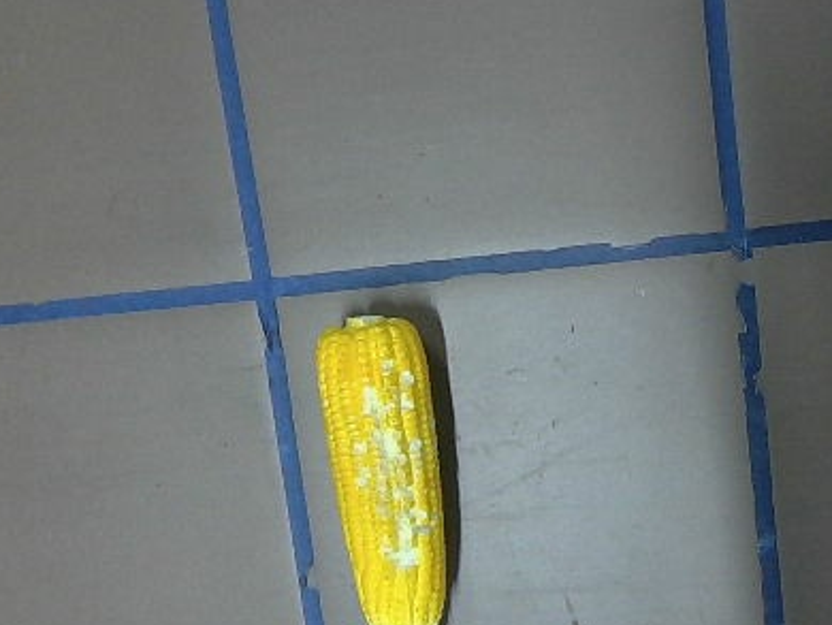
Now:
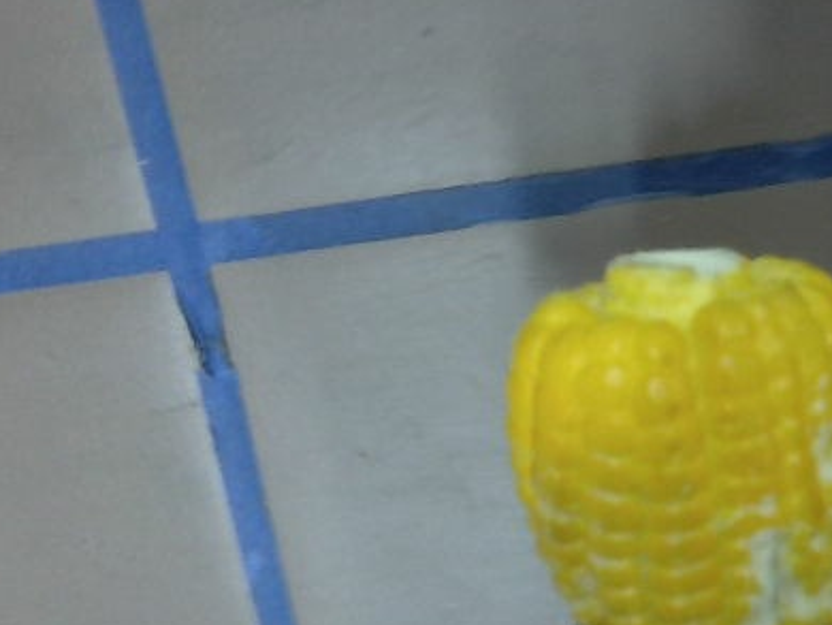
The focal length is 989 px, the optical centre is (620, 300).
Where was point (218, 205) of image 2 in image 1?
[281, 269]
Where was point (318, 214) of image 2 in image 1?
[327, 276]
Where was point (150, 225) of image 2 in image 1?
[249, 277]
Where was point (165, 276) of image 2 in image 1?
[254, 302]
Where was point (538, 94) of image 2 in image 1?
[429, 225]
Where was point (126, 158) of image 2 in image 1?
[242, 247]
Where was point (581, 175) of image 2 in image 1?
[448, 262]
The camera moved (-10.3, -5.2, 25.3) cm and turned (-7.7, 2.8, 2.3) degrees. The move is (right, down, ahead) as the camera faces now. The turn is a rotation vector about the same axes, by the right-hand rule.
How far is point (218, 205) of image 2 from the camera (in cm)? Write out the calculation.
Same point in image 1: (281, 269)
Lens distortion: small
Without the rotation = (281, 269) rotated by (7.7, -2.8, -2.3) degrees = (218, 148)
Disparity in y = 148 - 205 = -57 px
Pixels from centre = 148 - 300 = -152 px
Depth = (focal length · move down - pixels from centre · move ahead) / disparity = (989 · (-5.2) - (-152) · 25.3) / (-57) = (-5142.8 - (-3845.6)) / (-57) = -1297.2 / (-57) = 22.8 cm
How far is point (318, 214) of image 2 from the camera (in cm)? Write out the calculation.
Same point in image 1: (327, 276)
Lens distortion: small
Without the rotation = (327, 276) rotated by (7.7, -2.8, -2.3) degrees = (266, 153)
Disparity in y = 153 - 214 = -61 px
Pixels from centre = 153 - 300 = -147 px
Depth = (focal length · move down - pixels from centre · move ahead) / disparity = (989 · (-5.2) - (-147) · 25.3) / (-61) = (-5142.8 - (-3719.1)) / (-61) = -1423.7 / (-61) = 23.3 cm
